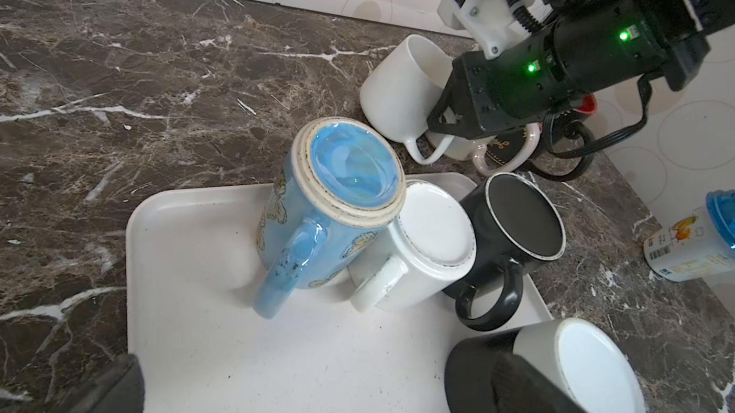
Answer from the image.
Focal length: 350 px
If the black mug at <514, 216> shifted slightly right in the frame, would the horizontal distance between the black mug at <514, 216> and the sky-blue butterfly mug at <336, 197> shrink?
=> no
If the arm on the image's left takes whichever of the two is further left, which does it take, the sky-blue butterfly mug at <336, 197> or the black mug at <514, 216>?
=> the sky-blue butterfly mug
